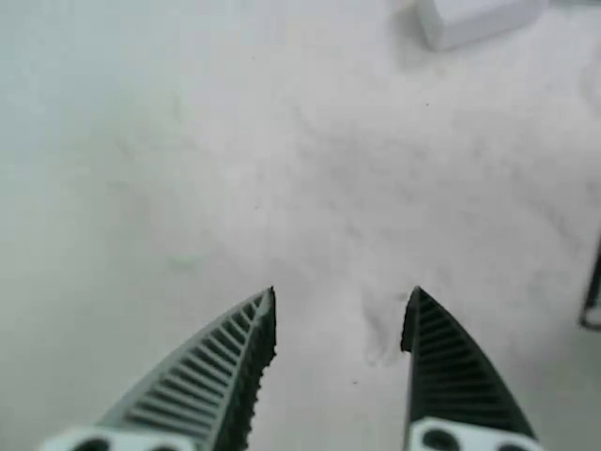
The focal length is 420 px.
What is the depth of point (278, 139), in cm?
19.2
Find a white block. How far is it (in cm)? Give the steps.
Position in the image: (470, 19)
Edge pixels: (421, 25), (527, 25)
Apparent size = 527 - 421 = 106 px
Physical size ≈ 4.4 cm
Distance = focal length × physical size / apparent size = 420 × 4.4 / 106 = 17.4 cm
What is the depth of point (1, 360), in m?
0.197
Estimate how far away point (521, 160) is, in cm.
17.1
